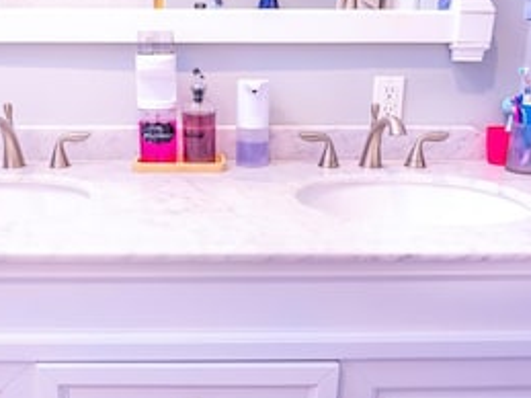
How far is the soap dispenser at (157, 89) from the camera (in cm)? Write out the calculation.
Endpoints: (154, 30), (159, 164)
True size ≈ 27.9 cm
Size in pixels = √((159 − 154)² + (164 − 30)²) = 134 px
Focal length ≈ 550 px
Distance from the camera = focal length × true size / size in pixels = 550 × 27.9 / 134 = 114.5 cm
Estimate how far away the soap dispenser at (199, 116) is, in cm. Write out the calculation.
Endpoints: (197, 68), (200, 164)
True size ≈ 20.2 cm
Size in pixels = √((200 − 197)² + (164 − 68)²) = 96 px
Distance from the camera = focal length × true size / size in pixels = 550 × 20.2 / 96 = 115.7 cm
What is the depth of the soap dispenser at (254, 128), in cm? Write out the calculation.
Endpoints: (252, 78), (252, 167)
True size ≈ 18.8 cm
Size in pixels = 167 − 78 = 89 px
Distance from the camera = focal length × true size / size in pixels = 550 × 18.8 / 89 = 116.2 cm
